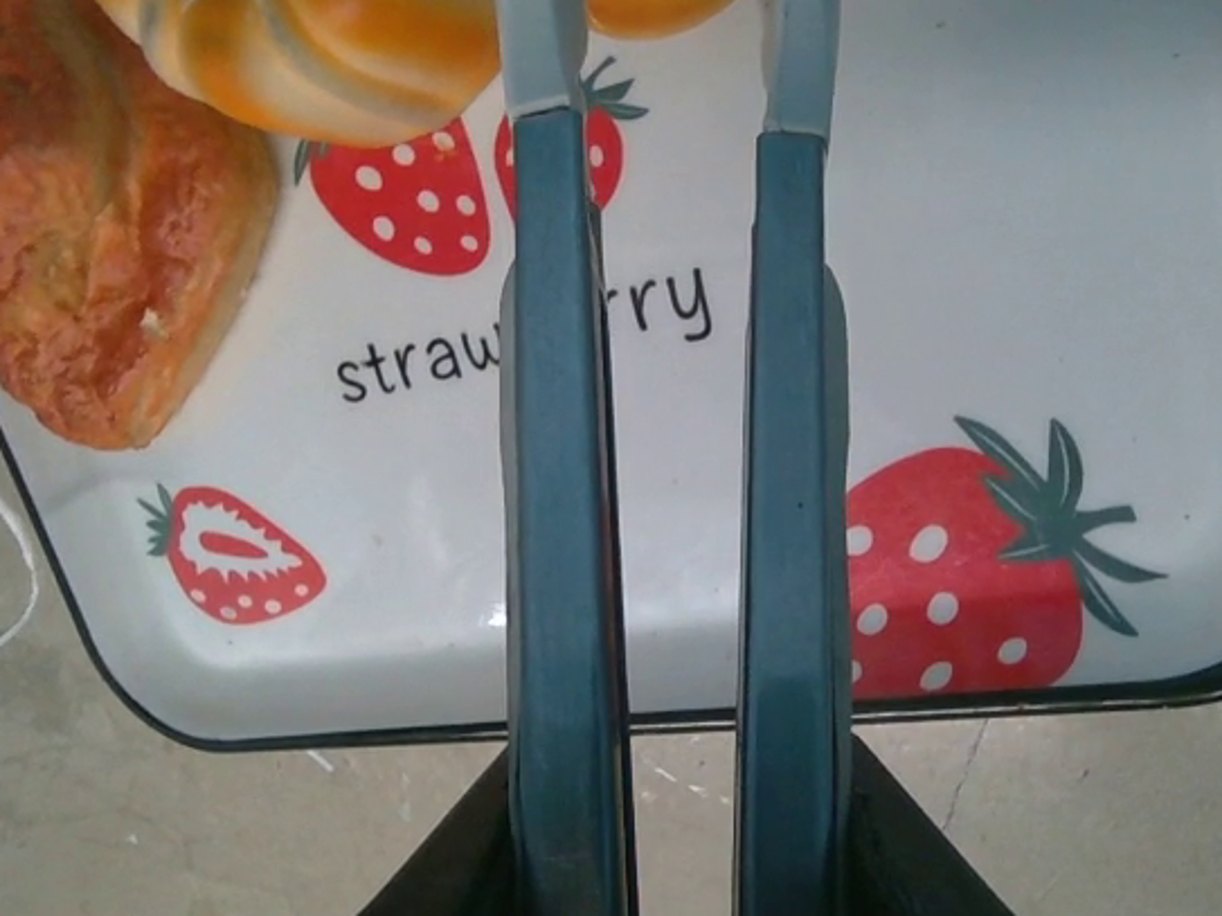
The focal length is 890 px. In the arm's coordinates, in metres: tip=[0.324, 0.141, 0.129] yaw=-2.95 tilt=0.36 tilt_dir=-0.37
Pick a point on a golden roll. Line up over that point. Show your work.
Golden roll: at (331, 34)
Spot straight below the gripper: (684, 779)
Offset right in the picture ≈ -0.095 m
Offset up in the picture ≈ 0.093 m
Picture right, in the arm's axes = (cos(yaw), sin(yaw)) = (cos(-2.95), sin(-2.95)) = (-0.982, -0.190)
Picture up, in the arm's axes = (-sin(yaw), cos(yaw)) = (0.190, -0.982)
Move = offset right × picture right + offset up × picture up = -0.095 × (-0.982, -0.190) + 0.093 × (0.190, -0.982) = (0.111, -0.073) m
Goal = tip + move = (0.324, 0.141) + (0.111, -0.073) = (0.435, 0.068) m
Distance to move = √(0.111² + (-0.073)²) = 0.133 m
Already lined up (within 0.02 m)? 0.133 ≥ 0.02, so no
